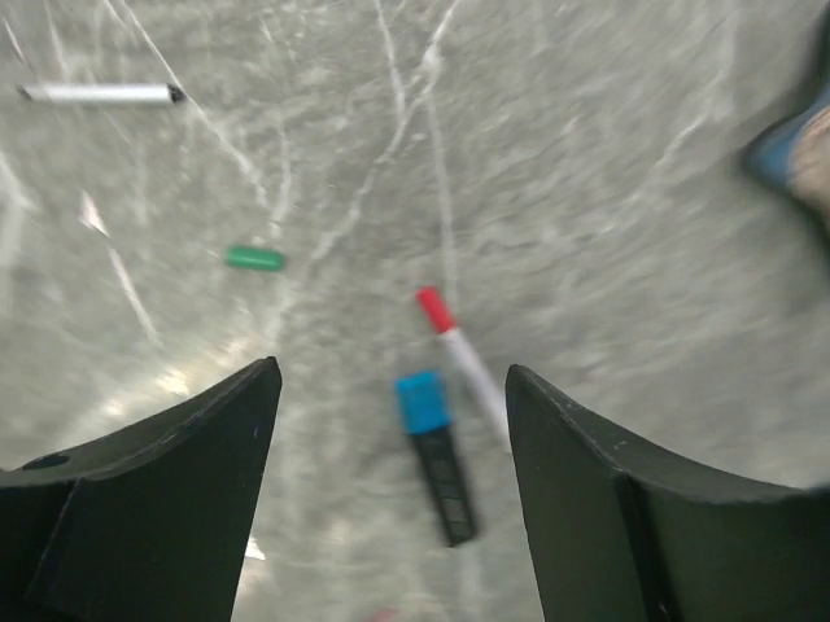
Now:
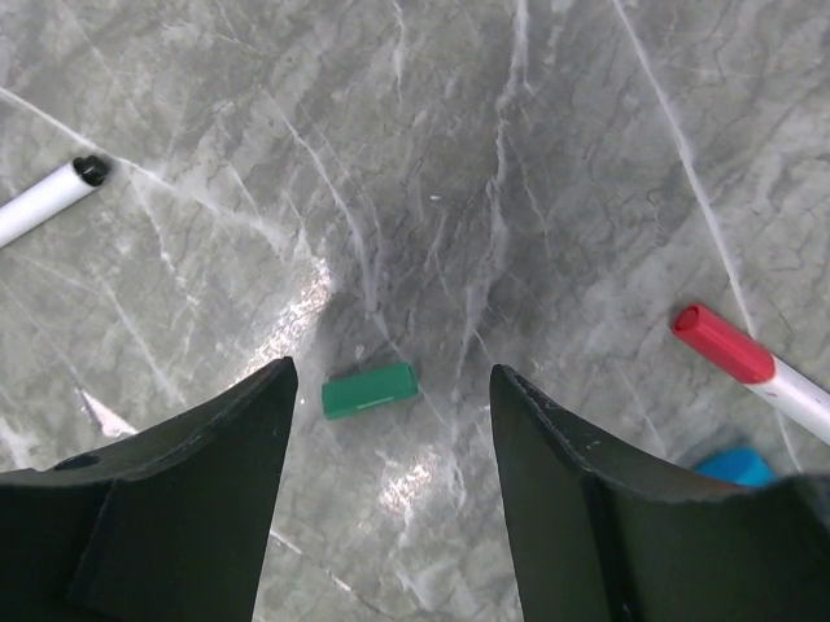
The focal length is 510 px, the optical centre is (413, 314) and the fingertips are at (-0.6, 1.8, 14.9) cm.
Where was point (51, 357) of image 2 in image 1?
[80, 166]
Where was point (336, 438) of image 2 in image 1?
[218, 280]
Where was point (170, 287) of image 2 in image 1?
[176, 164]
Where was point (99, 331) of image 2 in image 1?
[119, 166]
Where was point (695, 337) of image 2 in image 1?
[426, 305]
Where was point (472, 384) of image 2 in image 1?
[309, 283]
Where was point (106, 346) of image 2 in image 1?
[117, 175]
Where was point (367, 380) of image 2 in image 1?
[255, 251]
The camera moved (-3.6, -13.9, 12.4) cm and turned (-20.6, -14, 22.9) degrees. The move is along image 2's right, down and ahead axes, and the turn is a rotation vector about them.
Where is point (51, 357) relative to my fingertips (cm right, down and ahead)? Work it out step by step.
Same point in image 1: (80, 166)
Lens distortion: small
With the camera's turn undone = (80, 166) rotated by (20.6, 14, -22.9) degrees = (141, 105)
Parallax in y = 105 - 357 = -252 px
Pixels from centre = 105 - 314 = -209 px
Depth = (focal length * move down - pixels from centre * move ahead) / parallax = (510 * (-13.9) - (-209) * 12.4) / (-252) = (-7089 - (-2591.6)) / (-252) = -4497.4 / (-252) = 17.8 cm
Right of the camera ~ -12.8 cm
Down from the camera ~ 1.5 cm
From the fingertips = (right, down, depth) - fingertips = (-12.8, 1.5, 17.8) - (-0.6, 1.8, 14.9) = (-12.2, -0.3, 2.9) cm
Would the fingertips close on that exact spot? no
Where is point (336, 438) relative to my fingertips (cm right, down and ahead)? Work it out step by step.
Same point in image 1: (218, 280)
Lens distortion: small
With the camera's turn undone = (218, 280) rotated by (20.6, 14, -22.9) degrees = (307, 153)
Parallax in y = 153 - 438 = -285 px
Pixels from centre = 153 - 314 = -161 px
Depth = (focal length * move down - pixels from centre * move ahead) / parallax = (510 * (-13.9) - (-161) * 12.4) / (-285) = (-7089 - (-1996.4)) / (-285) = -5092.6 / (-285) = 17.9 cm
Right of the camera = (x - centre x) * depth / focal length = (336 - 413) * 17.9 / 510 = -2.7 cm
Down from the camera = (y - centre y) * depth / focal length = (438 - 314) * 17.9 / 510 = 4.4 cm
From the fingertips = (right, down, depth) - fingertips = (-2.7, 4.4, 17.9) - (-0.6, 1.8, 14.9) = (-2.1, 2.6, 3.0) cm
Would the fingertips close on that exact spot? no
